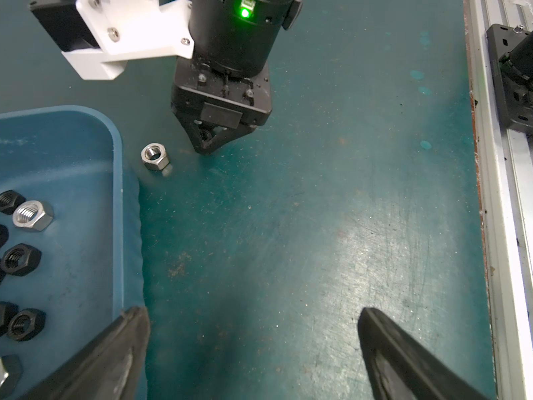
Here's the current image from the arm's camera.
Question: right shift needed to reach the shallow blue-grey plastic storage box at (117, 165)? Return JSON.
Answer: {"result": false}

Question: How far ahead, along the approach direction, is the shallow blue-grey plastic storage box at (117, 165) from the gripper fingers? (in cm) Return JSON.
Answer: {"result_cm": 8.4}

